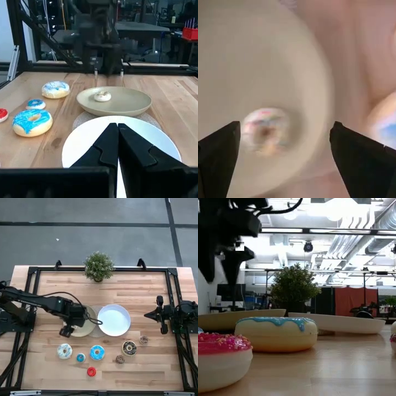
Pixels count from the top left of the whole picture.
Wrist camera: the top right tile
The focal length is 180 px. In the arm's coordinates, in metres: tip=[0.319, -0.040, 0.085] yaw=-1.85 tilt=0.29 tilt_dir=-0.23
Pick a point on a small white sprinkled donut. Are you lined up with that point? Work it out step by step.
Small white sprinkled donut: at (266, 131)
Where the gripper would land: (283, 116)
Offset right in the picture: about -0.018 m
Offset up in the picture: about -0.014 m
Picture right, in the arm's axes = (cos(yaw), sin(yaw)) = (cos(-1.85), sin(-1.85)) = (-0.276, -0.961)
Picture up, in the arm's axes = (-sin(yaw), cos(yaw)) = (0.961, -0.276)
Move = offset right * picture right + offset up * picture up = -0.018 * (-0.276, -0.961) + (-0.014) * (0.961, -0.276) = (-0.008, 0.021) m
New position = tip + move = (0.319, -0.040) + (-0.008, 0.021) = (0.311, -0.019) m
Distance to move = sqrt((-0.008)^2 + 0.021^2) = 0.022 m
Lined up (within 0.02 m)? 0.022 >= 0.02, so no
